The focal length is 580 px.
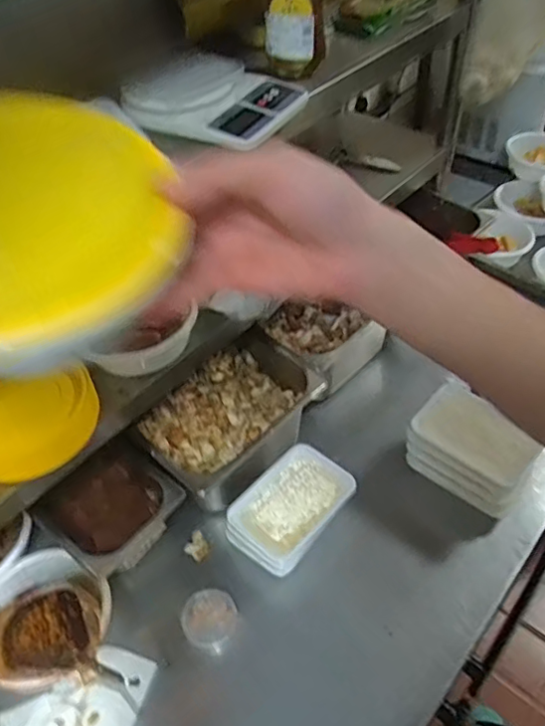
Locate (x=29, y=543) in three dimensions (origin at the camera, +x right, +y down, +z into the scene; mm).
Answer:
(-336, 250, 802)

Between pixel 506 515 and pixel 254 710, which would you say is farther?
pixel 506 515

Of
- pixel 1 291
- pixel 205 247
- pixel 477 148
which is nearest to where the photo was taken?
pixel 1 291

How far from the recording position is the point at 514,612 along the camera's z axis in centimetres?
152.3

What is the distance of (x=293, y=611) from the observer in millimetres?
791

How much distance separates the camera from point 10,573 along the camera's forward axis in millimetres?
761

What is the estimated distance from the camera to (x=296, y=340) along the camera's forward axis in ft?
3.501

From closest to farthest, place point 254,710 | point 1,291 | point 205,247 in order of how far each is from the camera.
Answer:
point 1,291, point 205,247, point 254,710

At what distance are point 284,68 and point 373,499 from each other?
71.8 centimetres

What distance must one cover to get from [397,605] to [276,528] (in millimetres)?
188

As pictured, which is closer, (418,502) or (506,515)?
(506,515)

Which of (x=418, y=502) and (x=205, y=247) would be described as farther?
(x=418, y=502)

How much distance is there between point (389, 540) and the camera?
0.817 metres

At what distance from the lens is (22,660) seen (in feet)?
2.322

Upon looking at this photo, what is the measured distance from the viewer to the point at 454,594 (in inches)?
30.78

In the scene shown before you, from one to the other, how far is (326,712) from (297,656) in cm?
7.2

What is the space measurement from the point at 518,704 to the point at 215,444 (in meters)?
1.067

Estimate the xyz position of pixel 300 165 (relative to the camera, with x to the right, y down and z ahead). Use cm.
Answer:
(1.5, -10.2, 29.9)

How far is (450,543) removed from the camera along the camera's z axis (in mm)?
995

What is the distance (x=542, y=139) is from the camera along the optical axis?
145.5cm

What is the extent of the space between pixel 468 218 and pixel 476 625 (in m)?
0.758

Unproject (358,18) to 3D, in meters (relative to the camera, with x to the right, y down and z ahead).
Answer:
(0.131, -0.525, 0.883)

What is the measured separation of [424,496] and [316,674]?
378 mm
